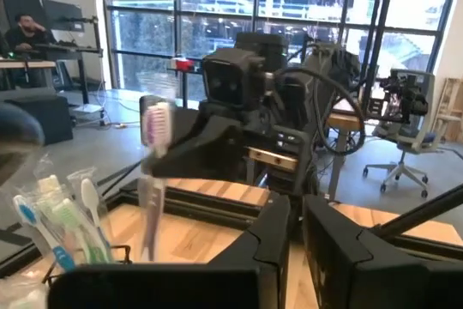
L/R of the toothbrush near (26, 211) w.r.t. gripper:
left
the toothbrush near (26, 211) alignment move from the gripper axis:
left by 24.0 centimetres; down by 7.9 centimetres
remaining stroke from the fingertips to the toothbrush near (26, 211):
12.5 centimetres
